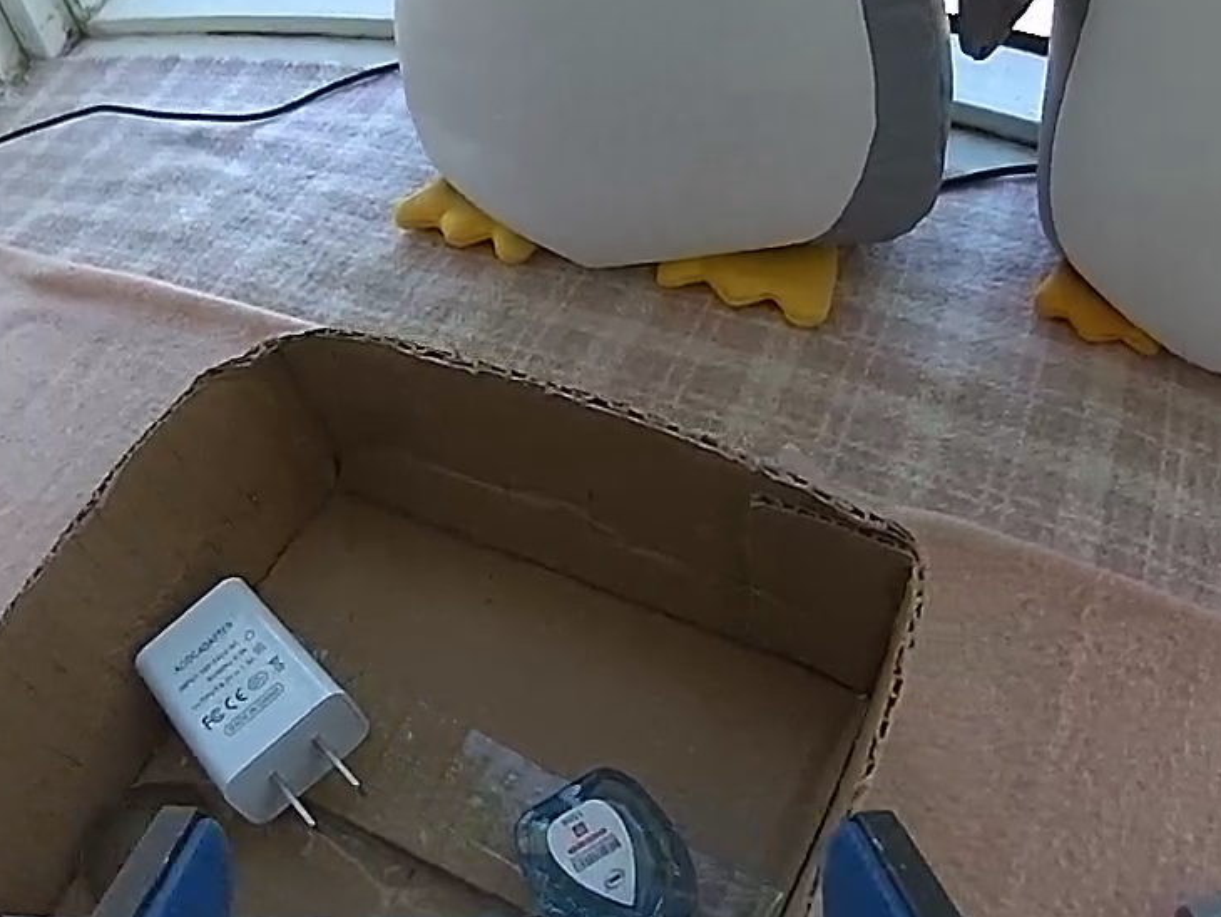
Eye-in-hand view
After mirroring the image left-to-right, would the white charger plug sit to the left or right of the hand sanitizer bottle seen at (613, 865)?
right
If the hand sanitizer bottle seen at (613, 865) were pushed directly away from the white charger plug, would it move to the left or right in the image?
right
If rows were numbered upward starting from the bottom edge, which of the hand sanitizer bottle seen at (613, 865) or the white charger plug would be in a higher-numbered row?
the white charger plug
